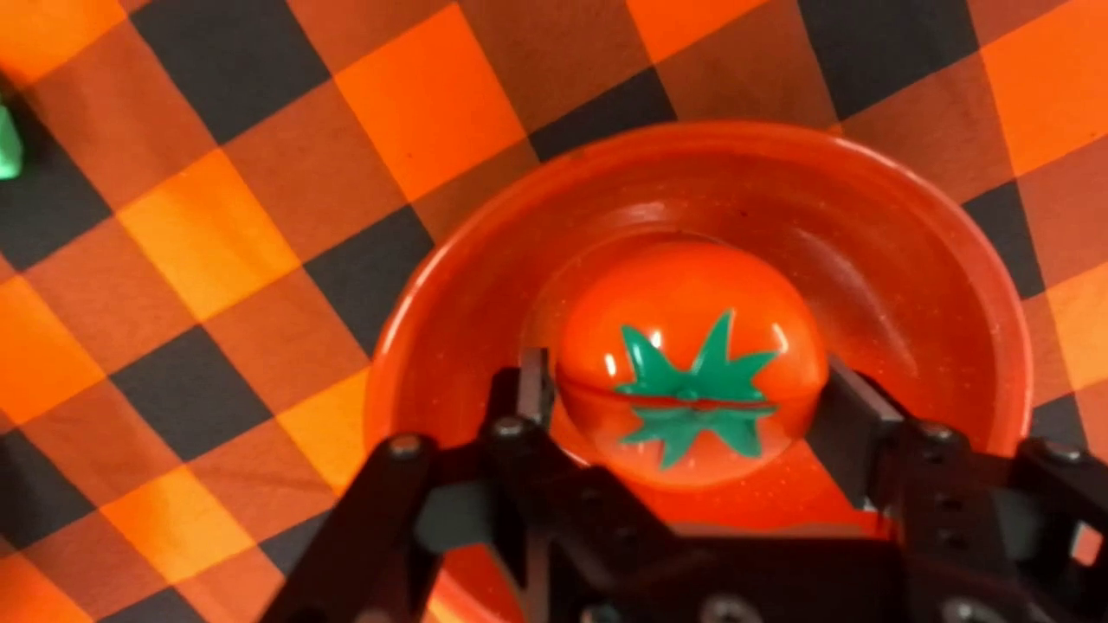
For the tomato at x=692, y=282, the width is 60 mm.
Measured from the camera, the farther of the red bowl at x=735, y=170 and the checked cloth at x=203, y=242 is the checked cloth.
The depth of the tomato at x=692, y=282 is 141 mm.
